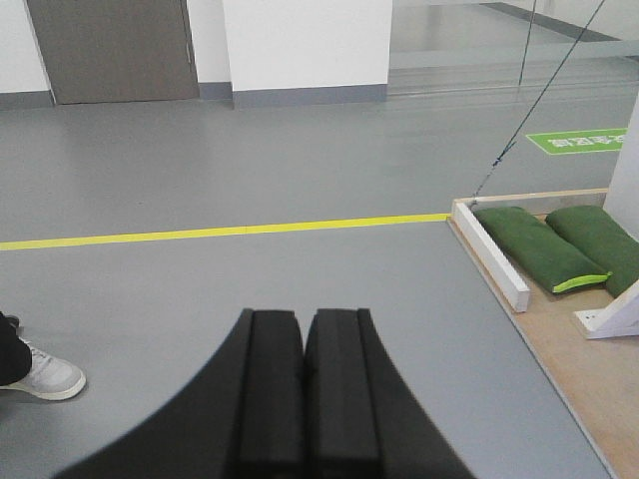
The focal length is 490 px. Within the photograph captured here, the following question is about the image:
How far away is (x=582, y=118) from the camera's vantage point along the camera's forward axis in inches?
106.17

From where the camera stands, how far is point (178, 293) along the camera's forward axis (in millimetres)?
1540

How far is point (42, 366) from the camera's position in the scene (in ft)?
3.950

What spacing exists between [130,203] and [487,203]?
4.629 feet

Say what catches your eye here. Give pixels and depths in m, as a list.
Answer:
- grey floor (201, 179): 2.244 m

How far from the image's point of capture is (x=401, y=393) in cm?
10.1

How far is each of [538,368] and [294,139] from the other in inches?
67.24

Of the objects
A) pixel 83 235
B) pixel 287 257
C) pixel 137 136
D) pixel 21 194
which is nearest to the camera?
pixel 287 257

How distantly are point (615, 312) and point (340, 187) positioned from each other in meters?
1.130

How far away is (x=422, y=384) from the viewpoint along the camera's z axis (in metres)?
1.206

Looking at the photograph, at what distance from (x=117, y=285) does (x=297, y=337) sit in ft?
5.235

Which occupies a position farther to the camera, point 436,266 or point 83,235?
point 83,235

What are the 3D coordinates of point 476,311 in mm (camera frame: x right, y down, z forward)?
(487, 270, 1416)

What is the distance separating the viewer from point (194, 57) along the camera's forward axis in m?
3.138

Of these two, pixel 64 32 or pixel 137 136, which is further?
pixel 64 32

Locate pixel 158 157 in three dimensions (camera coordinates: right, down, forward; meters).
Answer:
(-0.733, -0.298, 2.473)

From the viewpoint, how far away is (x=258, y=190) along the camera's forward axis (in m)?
2.131

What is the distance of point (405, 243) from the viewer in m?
1.728
